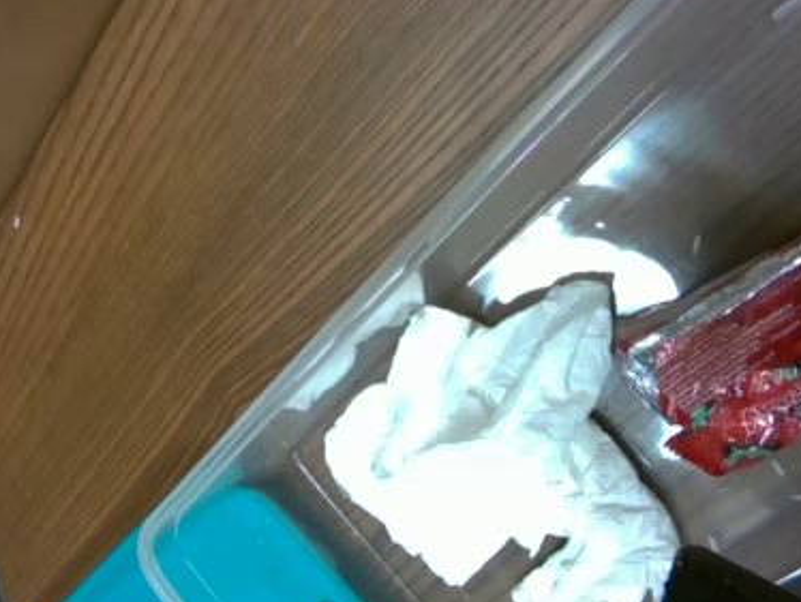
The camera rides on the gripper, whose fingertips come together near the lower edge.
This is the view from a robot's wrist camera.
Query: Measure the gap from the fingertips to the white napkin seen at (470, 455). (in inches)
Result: About 6.9 in
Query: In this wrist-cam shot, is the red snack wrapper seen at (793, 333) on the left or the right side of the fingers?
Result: Right
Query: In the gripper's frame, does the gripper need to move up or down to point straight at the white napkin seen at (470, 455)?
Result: Down
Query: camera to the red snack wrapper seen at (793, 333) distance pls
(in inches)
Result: About 8.3 in
